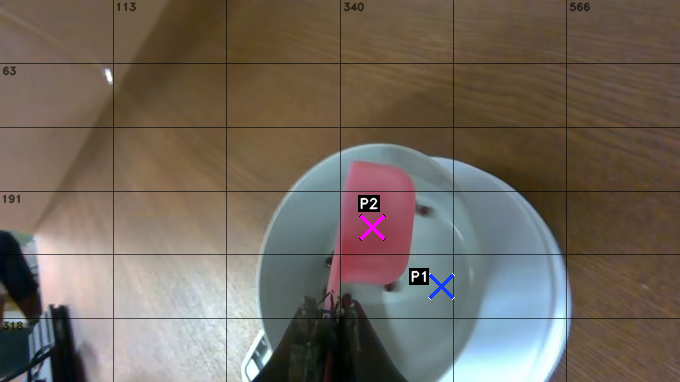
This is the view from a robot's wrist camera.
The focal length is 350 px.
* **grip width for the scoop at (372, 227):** 2.4 centimetres
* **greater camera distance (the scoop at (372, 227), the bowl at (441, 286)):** the bowl
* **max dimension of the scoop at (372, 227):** 3.9 centimetres
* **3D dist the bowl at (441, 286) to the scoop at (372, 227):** 8.7 centimetres
